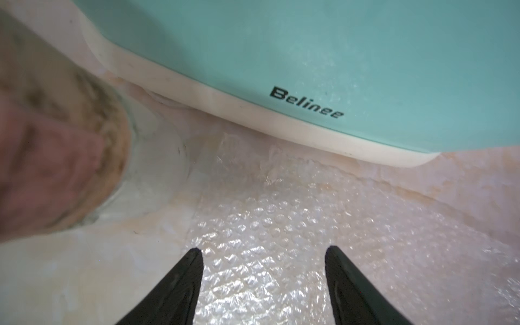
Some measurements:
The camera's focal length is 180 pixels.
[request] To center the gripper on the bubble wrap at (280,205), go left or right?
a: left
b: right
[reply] b
